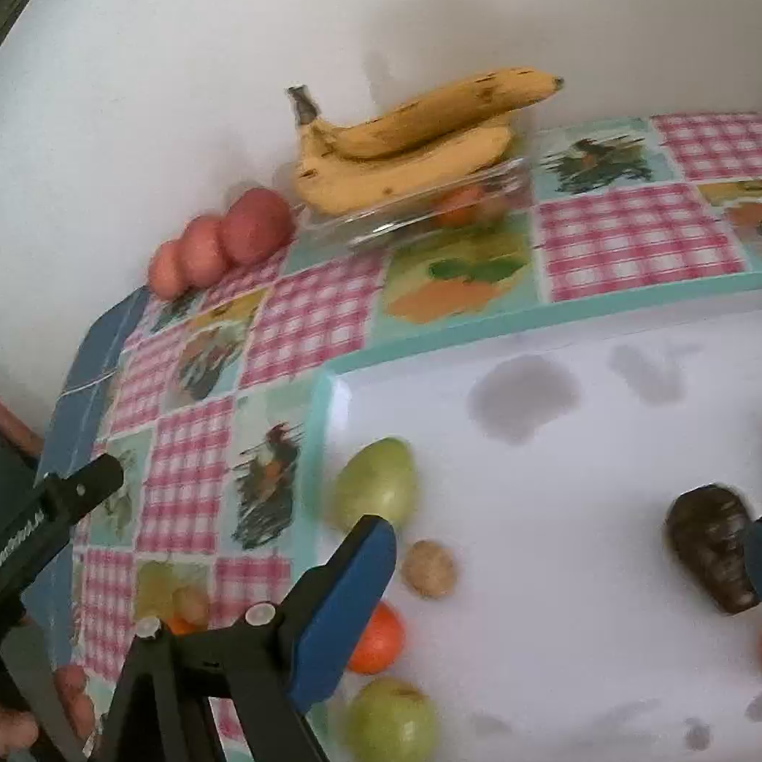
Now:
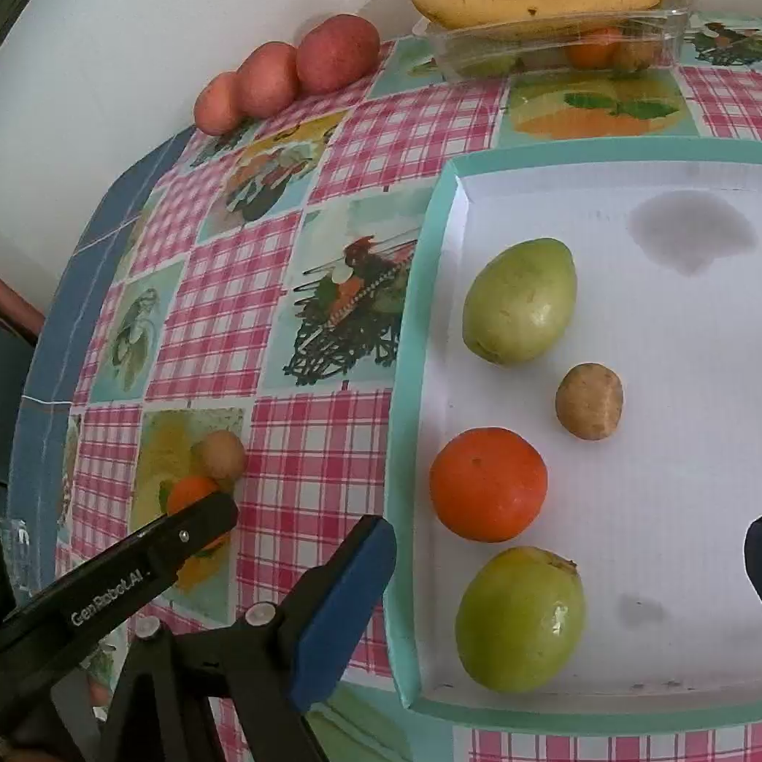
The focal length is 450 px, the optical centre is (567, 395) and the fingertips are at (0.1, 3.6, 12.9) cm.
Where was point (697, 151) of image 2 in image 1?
[520, 323]
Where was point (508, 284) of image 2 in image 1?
[352, 487]
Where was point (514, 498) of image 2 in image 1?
[377, 644]
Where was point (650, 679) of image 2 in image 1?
out of view
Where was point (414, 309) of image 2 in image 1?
[303, 500]
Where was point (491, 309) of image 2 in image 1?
[343, 508]
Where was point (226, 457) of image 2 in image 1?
[197, 608]
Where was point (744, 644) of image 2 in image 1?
[584, 752]
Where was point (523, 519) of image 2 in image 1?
[386, 658]
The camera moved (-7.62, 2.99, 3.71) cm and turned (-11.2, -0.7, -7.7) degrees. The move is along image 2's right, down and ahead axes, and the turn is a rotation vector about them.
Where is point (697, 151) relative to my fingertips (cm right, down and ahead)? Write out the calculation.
In image 1: (520, 323)
Lens distortion: too large to triangulate
Estimated depth ≈ 18.4 cm
Right of the camera ≈ 6.2 cm
Down from the camera ≈ -11.6 cm
Offset = (right, down, depth) - fingertips = (6.2, -11.6, 18.4) - (0.1, 3.6, 12.9) = (6.1, -15.2, 5.5) cm
Between the fingers? no
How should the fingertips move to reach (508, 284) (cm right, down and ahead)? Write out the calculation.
In image 1: (352, 487)
Lens distortion: too large to triangulate
Estimated depth ≈ 15.2 cm
Right of the camera ≈ -2.0 cm
Down from the camera ≈ -3.9 cm
Offset = (right, down, depth) - fingertips = (-2.0, -3.9, 15.2) - (0.1, 3.6, 12.9) = (-2.1, -7.5, 2.3) cm
Between the fingers? no
